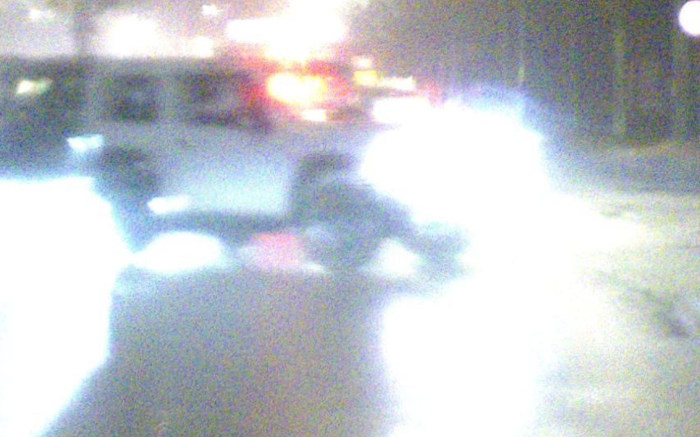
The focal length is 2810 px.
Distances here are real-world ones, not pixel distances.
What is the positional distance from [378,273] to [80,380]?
24.8 ft

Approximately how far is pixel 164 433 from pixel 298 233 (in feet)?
32.6

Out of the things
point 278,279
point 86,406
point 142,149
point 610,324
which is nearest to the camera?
point 86,406

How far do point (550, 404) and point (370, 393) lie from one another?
3.92ft

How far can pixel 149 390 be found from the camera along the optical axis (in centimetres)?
1466

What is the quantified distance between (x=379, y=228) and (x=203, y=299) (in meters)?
3.07

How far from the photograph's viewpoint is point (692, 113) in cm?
5303

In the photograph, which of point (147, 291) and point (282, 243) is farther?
point (282, 243)

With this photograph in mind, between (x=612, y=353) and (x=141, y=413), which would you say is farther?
(x=612, y=353)

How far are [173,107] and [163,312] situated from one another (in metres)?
4.04

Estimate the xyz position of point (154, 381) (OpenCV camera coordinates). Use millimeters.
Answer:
(-1024, 849, 14700)

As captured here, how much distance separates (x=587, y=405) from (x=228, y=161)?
9651mm

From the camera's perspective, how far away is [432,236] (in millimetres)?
22458

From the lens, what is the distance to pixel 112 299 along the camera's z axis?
1958 cm

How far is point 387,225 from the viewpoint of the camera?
22.3 metres

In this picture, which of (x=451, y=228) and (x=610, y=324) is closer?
(x=610, y=324)

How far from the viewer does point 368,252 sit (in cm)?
2246

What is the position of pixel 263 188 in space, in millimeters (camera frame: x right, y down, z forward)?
(-705, -240, 22753)

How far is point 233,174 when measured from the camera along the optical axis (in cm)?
2302

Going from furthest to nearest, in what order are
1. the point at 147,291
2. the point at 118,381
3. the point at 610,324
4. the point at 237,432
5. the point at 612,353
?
the point at 147,291
the point at 610,324
the point at 612,353
the point at 118,381
the point at 237,432

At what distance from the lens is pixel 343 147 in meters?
22.3

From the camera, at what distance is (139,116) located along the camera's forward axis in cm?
2346

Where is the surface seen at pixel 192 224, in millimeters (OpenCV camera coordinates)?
(-1311, 48, 23357)
